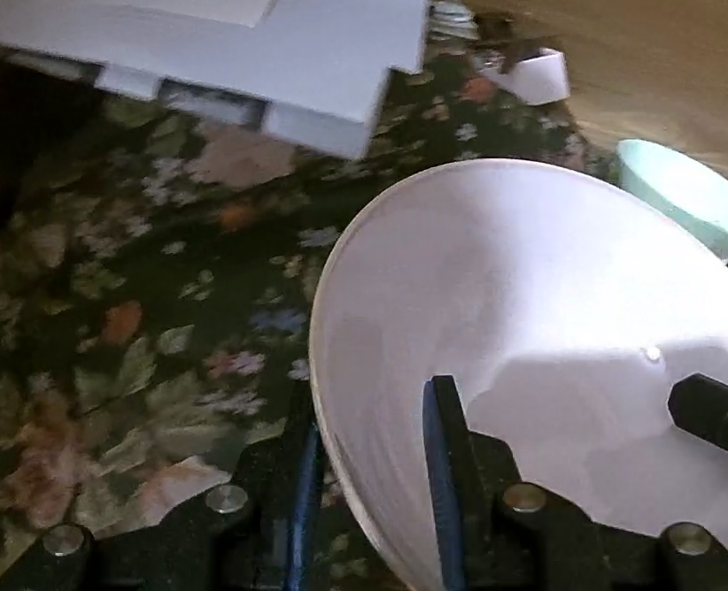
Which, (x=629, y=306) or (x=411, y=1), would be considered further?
(x=411, y=1)

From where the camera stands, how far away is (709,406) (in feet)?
0.458

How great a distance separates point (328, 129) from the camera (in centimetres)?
19.4

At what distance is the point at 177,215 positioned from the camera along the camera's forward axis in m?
0.282

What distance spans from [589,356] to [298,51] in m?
0.152

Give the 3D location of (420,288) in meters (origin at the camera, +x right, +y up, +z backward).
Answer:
(0.016, 0.002, -0.152)

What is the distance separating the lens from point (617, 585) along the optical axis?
0.065 meters

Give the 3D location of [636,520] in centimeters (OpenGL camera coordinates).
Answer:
(7.8, -6.7, -13.4)

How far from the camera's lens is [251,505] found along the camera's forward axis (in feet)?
0.253

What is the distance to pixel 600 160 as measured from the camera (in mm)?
387

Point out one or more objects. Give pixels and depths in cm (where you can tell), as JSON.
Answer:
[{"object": "floral cloth", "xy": [131, 359], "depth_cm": 22.6}, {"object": "mint bowl", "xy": [689, 200]}, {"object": "large pale pink bowl", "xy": [538, 306], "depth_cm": 17.3}]

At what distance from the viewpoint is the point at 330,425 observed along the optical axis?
3.86 inches

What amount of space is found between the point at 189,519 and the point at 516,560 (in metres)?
0.049

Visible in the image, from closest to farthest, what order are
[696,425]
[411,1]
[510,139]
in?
1. [696,425]
2. [411,1]
3. [510,139]

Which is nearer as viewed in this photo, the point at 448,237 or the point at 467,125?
the point at 448,237

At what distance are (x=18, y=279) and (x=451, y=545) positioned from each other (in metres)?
0.190

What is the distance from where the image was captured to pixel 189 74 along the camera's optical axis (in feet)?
0.571

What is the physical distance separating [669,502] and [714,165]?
0.449 meters
